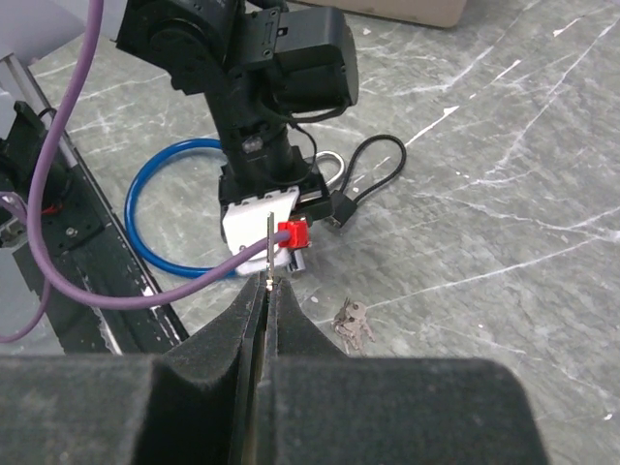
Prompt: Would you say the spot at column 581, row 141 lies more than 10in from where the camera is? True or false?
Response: True.

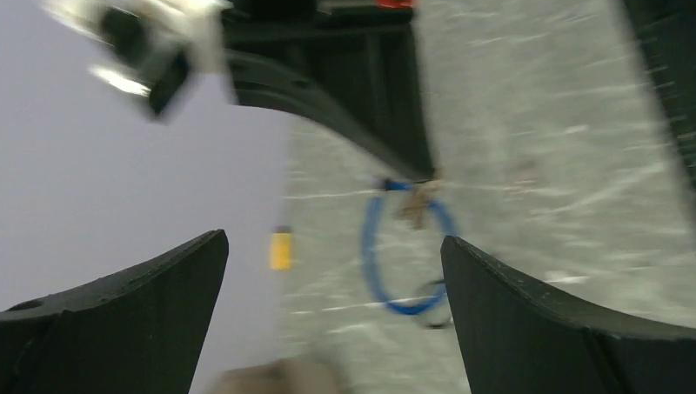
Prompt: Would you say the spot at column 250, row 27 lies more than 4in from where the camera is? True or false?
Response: True.

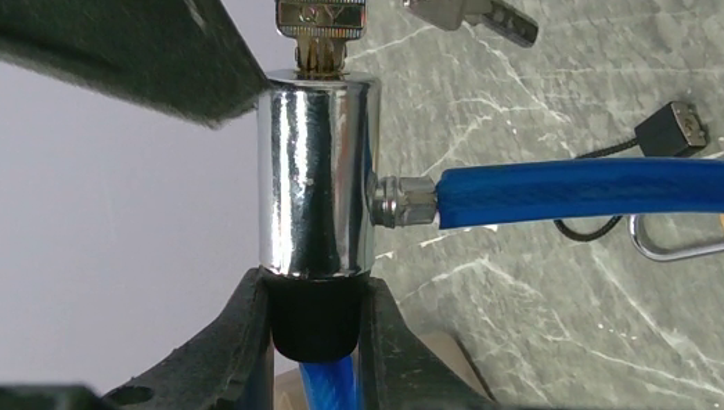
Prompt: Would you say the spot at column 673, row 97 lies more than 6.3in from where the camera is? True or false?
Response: True.

